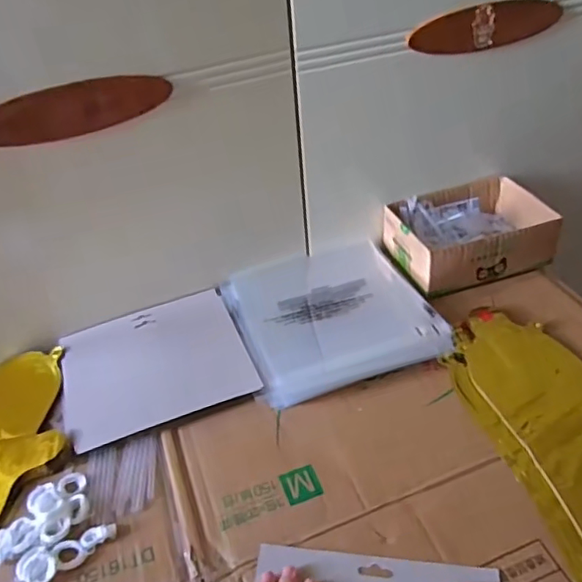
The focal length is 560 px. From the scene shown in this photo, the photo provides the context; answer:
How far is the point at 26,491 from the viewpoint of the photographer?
531 mm

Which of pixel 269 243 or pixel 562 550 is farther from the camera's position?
pixel 269 243

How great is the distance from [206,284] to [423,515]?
1.278ft

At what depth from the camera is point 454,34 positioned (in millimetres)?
629

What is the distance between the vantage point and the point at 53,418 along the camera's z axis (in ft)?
1.984

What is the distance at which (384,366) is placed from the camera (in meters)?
0.609

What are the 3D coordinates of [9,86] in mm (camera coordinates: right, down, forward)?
(-319, -231, 635)

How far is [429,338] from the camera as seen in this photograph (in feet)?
2.032

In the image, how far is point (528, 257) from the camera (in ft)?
2.317

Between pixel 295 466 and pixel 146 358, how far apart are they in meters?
0.227

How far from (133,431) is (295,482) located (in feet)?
0.594

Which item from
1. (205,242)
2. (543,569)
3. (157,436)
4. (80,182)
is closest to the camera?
(543,569)

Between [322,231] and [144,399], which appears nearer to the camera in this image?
[144,399]

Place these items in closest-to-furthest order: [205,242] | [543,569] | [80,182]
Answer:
[543,569] < [80,182] < [205,242]

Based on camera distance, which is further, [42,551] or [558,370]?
[558,370]

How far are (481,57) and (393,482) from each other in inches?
20.36

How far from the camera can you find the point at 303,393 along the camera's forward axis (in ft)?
1.946

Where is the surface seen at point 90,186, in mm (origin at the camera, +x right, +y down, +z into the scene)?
(-231, -121, 647)

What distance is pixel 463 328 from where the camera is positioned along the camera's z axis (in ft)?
2.148

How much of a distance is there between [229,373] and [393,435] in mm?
190

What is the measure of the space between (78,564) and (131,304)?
317 mm

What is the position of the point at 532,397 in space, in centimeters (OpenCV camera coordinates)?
(24.5, 10.8, 56.8)

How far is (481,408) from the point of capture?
571mm
